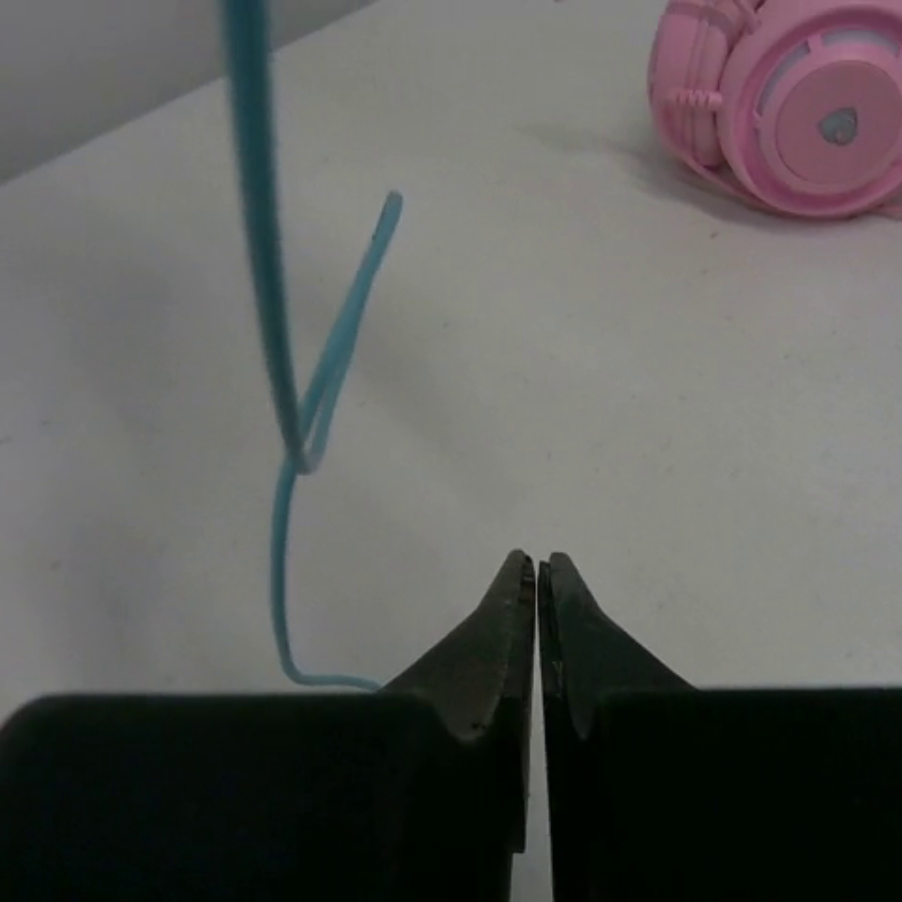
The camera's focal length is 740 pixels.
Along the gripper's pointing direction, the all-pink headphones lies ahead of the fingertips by 9.5 inches.
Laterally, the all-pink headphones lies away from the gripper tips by 5.0 inches to the right.
